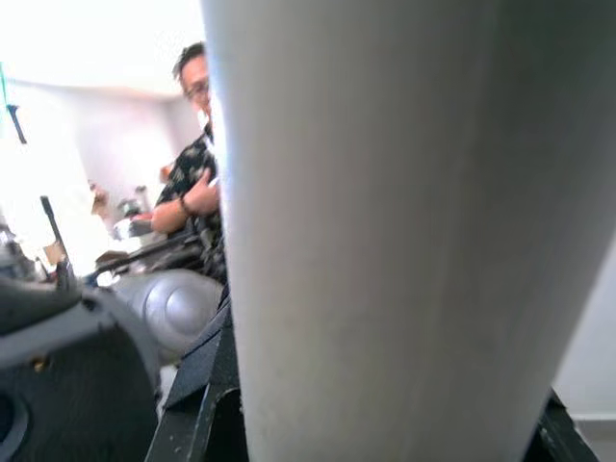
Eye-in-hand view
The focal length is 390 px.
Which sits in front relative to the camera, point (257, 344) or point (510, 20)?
point (510, 20)
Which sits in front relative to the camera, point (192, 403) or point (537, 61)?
point (537, 61)
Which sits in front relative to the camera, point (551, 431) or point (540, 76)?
point (540, 76)
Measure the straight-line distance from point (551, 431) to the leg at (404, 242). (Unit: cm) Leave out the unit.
4.5
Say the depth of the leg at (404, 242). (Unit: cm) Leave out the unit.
4.7
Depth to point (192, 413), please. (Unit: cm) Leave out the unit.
6.4
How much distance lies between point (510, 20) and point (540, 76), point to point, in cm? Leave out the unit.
0.7
